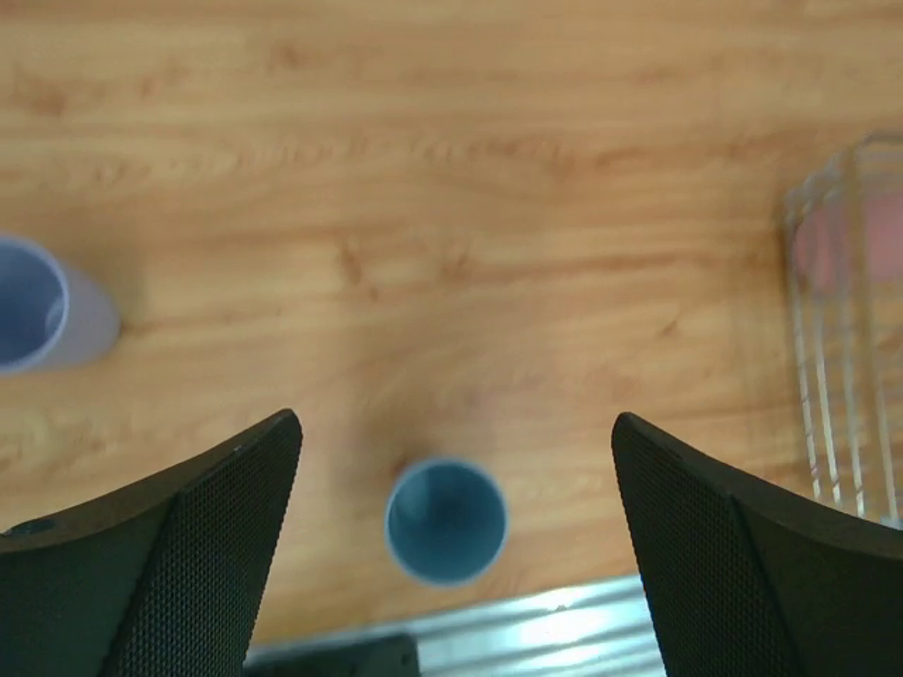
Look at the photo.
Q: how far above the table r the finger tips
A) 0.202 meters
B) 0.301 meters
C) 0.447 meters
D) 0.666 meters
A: B
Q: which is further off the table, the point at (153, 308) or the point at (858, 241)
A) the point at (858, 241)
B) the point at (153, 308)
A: A
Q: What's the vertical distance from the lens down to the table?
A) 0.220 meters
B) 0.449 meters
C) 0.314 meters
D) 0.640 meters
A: B
